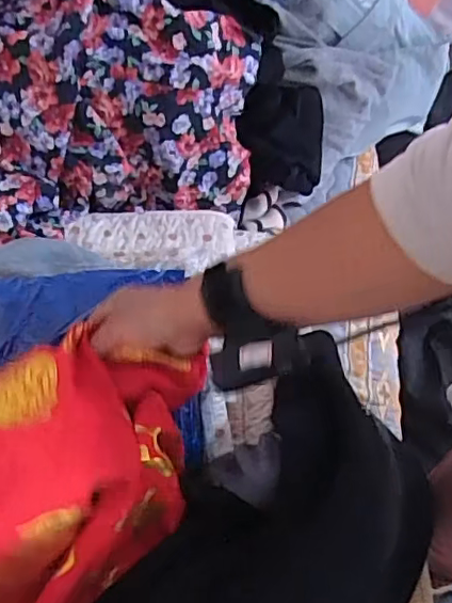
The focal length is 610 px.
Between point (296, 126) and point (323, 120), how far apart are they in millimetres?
44

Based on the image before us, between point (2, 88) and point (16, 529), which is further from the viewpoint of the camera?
point (2, 88)

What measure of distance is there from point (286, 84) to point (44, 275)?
0.471 metres

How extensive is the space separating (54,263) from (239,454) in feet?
0.834

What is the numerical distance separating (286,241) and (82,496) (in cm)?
25.0

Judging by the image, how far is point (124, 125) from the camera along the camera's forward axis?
2.299 ft

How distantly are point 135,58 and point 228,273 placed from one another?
1.123 feet

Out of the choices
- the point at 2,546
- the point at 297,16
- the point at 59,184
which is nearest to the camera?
the point at 2,546

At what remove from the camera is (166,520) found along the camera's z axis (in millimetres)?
534

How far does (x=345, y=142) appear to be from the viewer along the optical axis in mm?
919

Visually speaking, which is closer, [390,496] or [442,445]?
[390,496]

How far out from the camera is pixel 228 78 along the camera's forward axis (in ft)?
2.368

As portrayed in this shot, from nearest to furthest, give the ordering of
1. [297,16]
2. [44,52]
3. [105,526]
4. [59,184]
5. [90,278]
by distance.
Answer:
[105,526] < [90,278] < [44,52] < [59,184] < [297,16]

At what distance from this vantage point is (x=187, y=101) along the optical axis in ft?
2.291

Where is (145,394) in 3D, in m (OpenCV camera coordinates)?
(-0.071, 0.082, 0.524)

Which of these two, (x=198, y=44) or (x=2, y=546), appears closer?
(x=2, y=546)

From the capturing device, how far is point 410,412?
998 mm

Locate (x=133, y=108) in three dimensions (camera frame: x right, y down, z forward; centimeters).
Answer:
(-10.5, -21.3, 68.9)

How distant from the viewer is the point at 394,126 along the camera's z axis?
37.90 inches

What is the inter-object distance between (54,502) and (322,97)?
661 millimetres

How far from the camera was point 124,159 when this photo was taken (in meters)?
0.708

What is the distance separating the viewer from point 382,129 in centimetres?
95.1

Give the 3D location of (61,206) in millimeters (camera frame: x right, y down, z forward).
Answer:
(-194, -110, 704)
